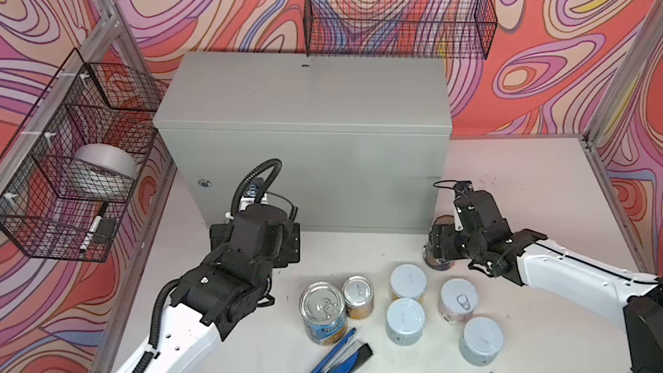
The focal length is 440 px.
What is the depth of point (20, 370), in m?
0.704
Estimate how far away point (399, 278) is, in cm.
90.1
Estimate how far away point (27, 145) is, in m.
0.698
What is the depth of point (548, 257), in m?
0.608
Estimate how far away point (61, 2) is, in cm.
81.9
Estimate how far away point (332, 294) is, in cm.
82.5
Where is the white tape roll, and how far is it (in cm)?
(95, 169), 70.3 cm
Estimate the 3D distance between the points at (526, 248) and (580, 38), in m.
0.680
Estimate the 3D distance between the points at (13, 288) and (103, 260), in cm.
15.3
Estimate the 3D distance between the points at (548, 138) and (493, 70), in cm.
30.3
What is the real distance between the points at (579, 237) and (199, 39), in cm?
101.6
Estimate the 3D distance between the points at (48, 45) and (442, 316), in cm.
89.9
